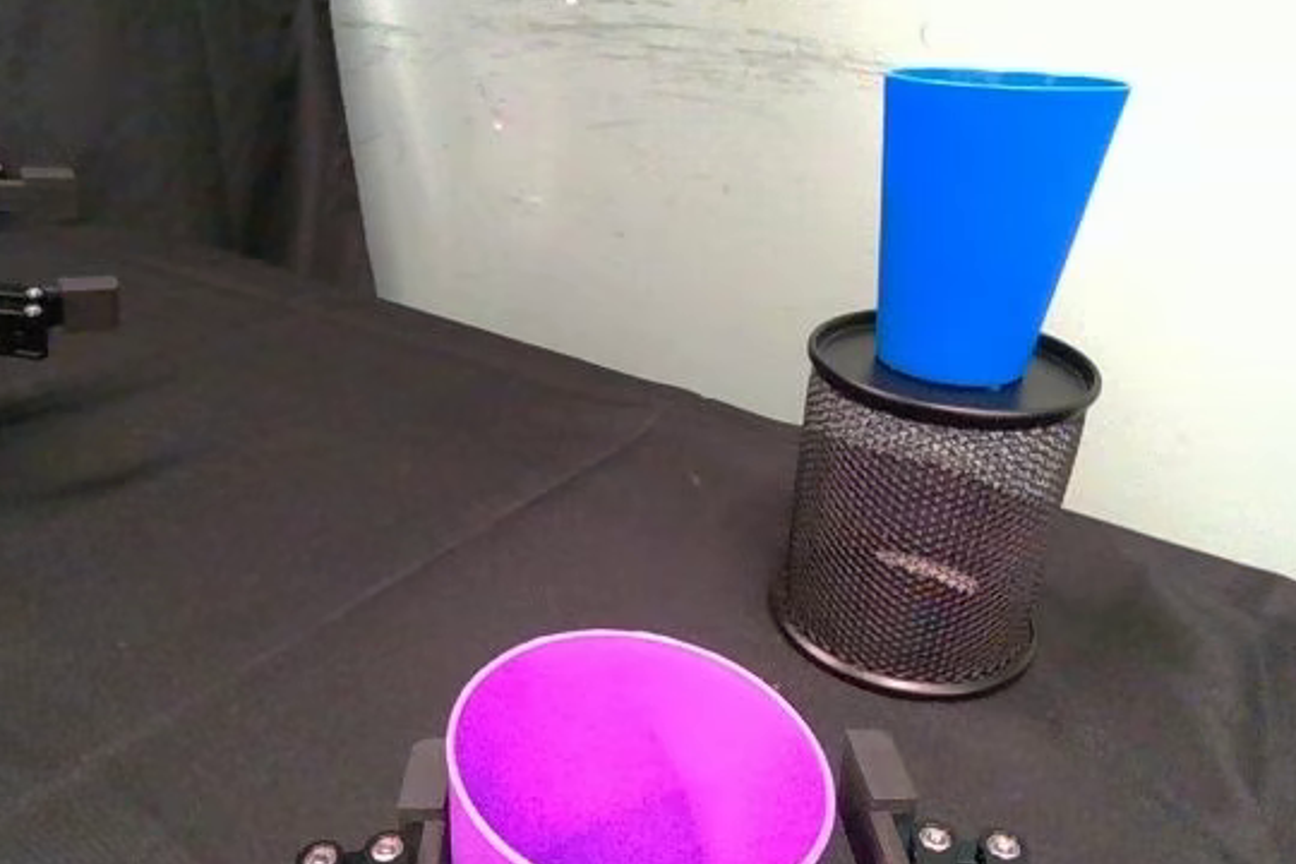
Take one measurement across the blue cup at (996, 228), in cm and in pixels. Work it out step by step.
Physical size ≈ 5.0 cm
Opposite edges: (881, 223), (1073, 233)
Apparent size = √((1073 - 881)² + (233 - 223)²) = 192 px
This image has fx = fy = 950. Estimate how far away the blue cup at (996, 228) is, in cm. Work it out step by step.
Distance = focal length · physical size / apparent size = 950 · 5.0 / 192 = 24.7 cm
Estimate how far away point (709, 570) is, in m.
0.35
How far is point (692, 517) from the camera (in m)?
0.39
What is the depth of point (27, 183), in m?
0.37
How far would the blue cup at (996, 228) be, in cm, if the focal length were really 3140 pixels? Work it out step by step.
Distance = focal length · physical size / apparent size = 3140 · 5.0 / 192 = 81.8 cm
